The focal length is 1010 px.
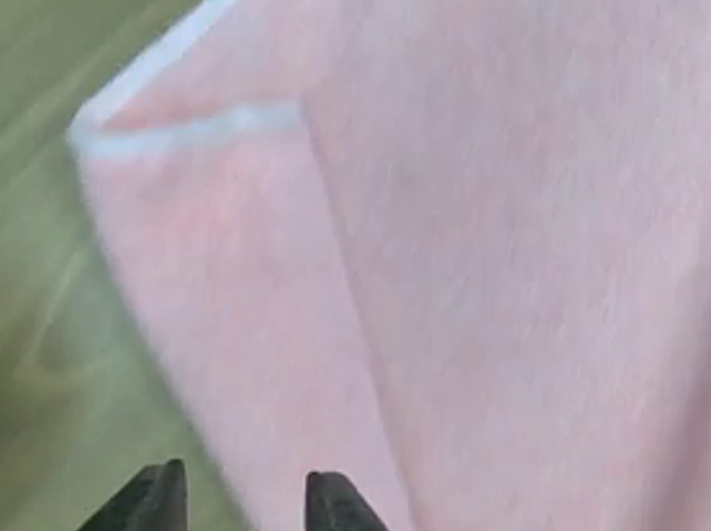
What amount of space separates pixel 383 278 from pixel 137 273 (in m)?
0.068

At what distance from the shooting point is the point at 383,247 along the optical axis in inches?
10.91

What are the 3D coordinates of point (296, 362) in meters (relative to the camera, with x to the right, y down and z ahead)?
(-0.017, 0.027, 0.279)

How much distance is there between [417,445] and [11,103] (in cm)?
14.5

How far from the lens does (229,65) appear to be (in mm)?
270

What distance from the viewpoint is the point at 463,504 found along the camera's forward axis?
28.6cm

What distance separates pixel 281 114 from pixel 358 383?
76 millimetres

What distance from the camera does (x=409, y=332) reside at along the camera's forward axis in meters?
0.280

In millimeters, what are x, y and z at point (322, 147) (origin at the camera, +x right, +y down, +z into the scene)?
(-9, -31, 273)

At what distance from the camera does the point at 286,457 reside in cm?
28.2

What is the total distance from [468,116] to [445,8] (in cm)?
2.8

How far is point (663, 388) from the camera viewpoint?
285 millimetres

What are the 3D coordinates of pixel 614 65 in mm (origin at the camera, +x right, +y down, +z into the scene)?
(67, -52, 275)

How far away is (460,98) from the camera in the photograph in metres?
0.274

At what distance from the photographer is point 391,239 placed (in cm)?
27.7

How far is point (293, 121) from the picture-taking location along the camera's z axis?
27.2cm

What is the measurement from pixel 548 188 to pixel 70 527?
165mm

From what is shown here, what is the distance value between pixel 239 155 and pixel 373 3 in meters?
0.052
